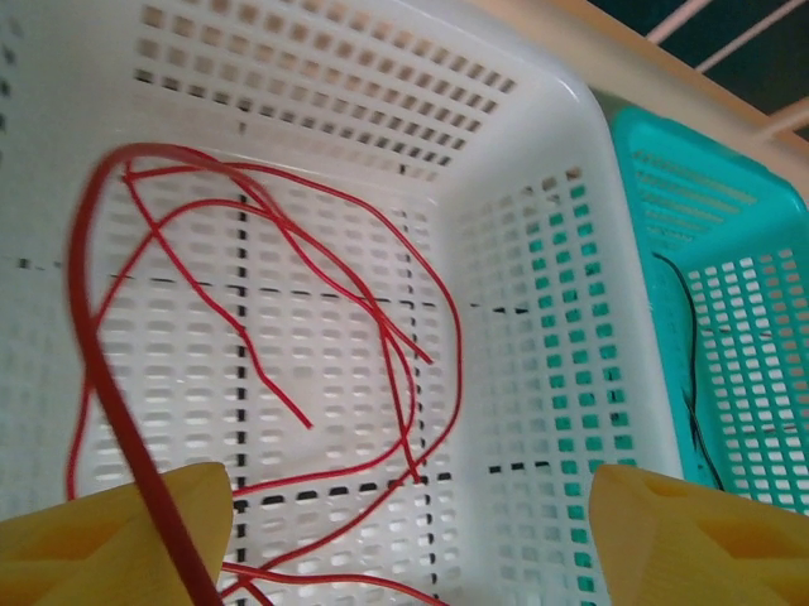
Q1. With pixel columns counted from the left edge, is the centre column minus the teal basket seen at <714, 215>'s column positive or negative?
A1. Negative.

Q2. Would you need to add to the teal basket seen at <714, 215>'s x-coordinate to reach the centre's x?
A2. No.

